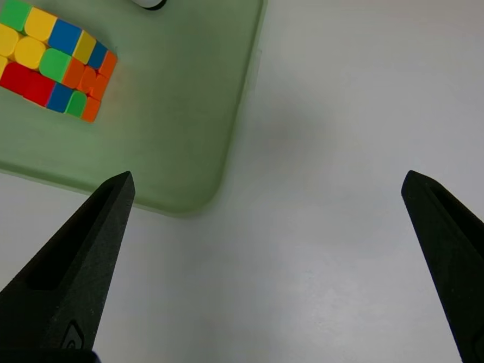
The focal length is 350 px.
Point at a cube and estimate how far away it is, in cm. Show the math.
Location: (49, 60)
Endpoints: (31, 101), (68, 21)
Apparent size = sqrt((68 - 31)^2 + (101 - 21)^2) = 88 px
Physical size: about 5.5 cm
Distance = focal length * physical size / apparent size = 350 * 5.5 / 88 = 21.9 cm
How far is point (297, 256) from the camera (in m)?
0.269
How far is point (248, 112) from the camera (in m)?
0.268
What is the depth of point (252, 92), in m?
0.267
